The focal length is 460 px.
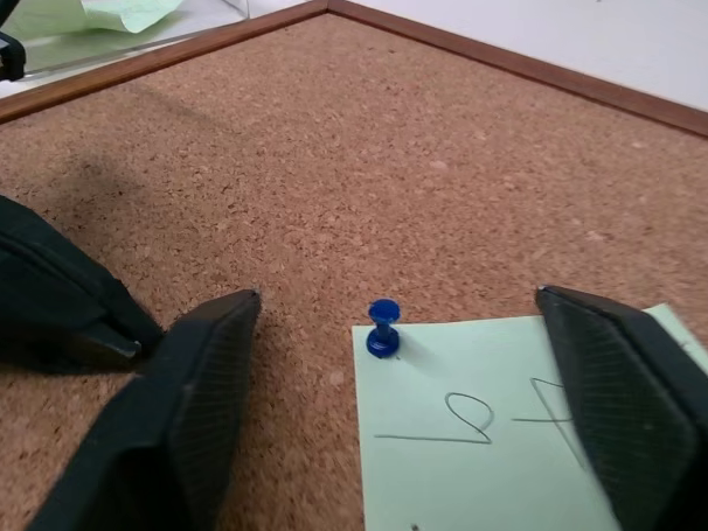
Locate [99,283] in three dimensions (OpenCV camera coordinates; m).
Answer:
(-0.055, 0.004, 0.099)

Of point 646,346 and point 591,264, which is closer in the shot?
point 646,346

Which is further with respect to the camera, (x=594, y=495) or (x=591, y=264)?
(x=591, y=264)

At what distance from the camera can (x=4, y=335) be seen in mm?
89

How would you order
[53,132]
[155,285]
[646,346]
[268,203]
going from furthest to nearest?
[53,132]
[268,203]
[155,285]
[646,346]

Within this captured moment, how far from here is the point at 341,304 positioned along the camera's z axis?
4.51 inches

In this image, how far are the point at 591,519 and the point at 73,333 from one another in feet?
0.341

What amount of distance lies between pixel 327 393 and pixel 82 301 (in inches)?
2.16

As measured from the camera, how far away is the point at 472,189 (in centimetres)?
14.7

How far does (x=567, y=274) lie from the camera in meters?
0.121

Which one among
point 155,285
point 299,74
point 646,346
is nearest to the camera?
point 646,346

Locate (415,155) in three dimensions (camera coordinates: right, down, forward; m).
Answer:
(0.021, -0.038, 0.160)

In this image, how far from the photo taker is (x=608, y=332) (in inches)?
3.07

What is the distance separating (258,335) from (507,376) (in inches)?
2.19

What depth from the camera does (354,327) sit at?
10.9 centimetres

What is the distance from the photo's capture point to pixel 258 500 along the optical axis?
0.273 feet

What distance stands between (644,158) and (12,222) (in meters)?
0.186

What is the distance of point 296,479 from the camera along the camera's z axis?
86 mm

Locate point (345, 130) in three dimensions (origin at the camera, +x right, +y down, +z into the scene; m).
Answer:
(-0.003, -0.051, 0.173)

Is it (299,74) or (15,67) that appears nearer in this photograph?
(15,67)

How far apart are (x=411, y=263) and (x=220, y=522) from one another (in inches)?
2.94

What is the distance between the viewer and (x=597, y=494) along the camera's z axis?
0.272ft

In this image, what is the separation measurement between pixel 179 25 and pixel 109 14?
4.0 centimetres
